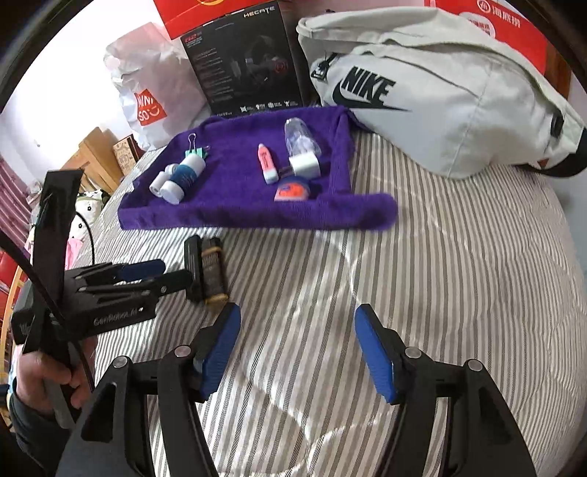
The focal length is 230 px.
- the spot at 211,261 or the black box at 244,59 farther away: The black box at 244,59
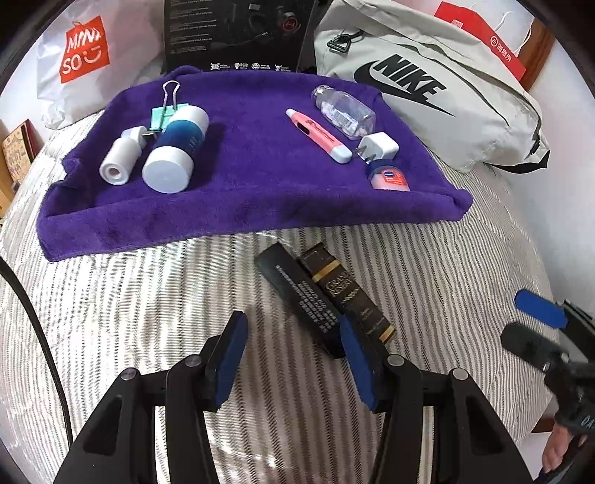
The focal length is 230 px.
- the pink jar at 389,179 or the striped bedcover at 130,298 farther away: The pink jar
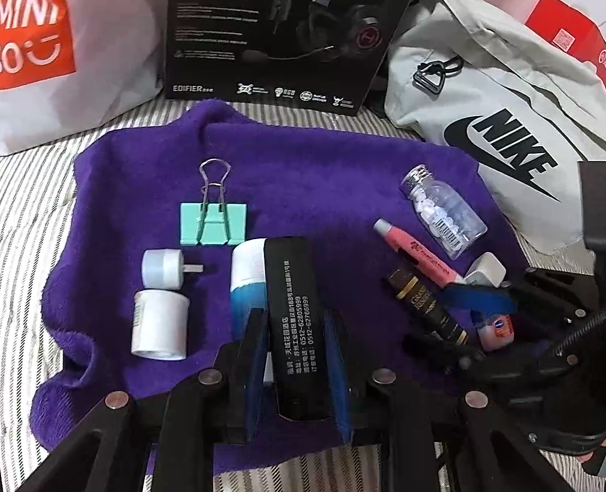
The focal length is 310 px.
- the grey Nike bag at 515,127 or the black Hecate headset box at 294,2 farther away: The grey Nike bag
